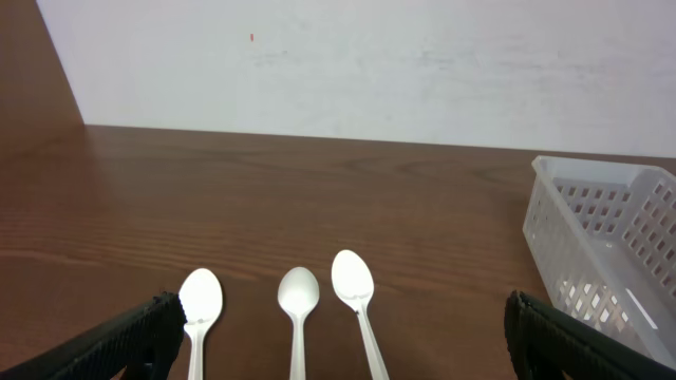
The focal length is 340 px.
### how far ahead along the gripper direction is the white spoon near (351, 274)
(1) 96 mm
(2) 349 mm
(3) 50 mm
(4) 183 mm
(4) 183 mm

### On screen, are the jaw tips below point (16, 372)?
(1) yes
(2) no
(2) no

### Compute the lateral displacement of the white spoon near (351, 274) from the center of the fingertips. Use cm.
1.0 cm right.

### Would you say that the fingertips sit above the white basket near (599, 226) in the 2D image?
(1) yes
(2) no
(2) no

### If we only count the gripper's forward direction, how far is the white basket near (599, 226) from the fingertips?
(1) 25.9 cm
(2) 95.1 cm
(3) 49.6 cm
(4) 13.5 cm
(1) 25.9 cm

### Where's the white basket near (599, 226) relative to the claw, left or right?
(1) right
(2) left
(1) right

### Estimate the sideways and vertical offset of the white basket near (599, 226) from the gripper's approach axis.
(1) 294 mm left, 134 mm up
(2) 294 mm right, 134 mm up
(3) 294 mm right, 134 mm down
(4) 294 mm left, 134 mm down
(3) 294 mm right, 134 mm down

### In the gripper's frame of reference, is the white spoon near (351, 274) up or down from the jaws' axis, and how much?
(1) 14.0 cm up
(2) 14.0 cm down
(2) 14.0 cm down

